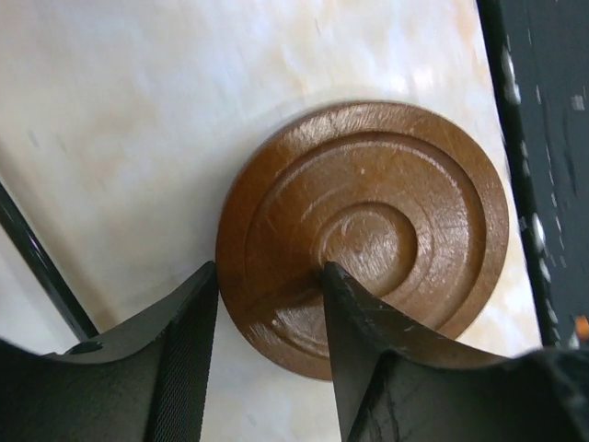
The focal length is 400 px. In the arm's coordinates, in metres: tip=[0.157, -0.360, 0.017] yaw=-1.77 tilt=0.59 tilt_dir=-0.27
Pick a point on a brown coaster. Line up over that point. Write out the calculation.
Brown coaster: pixel (368, 189)
Spot straight below the gripper: (270, 272)
Offset right in the picture ~ 0.033 m
Offset up in the picture ~ 0.032 m
Picture right, in the arm's axes = (cos(yaw), sin(yaw)) = (cos(-1.77), sin(-1.77)) = (-0.198, -0.980)
Picture up, in the arm's axes = (-sin(yaw), cos(yaw)) = (0.980, -0.198)
Move = offset right * picture right + offset up * picture up = 0.033 * (-0.198, -0.980) + 0.032 * (0.980, -0.198) = (0.025, -0.039) m
Goal = tip + move = (0.157, -0.360) + (0.025, -0.039) = (0.182, -0.399) m
Distance to move = sqrt(0.025**2 + (-0.039)**2) = 0.046 m
Lined up already (within 0.02 m)? 0.046 >= 0.02, so no
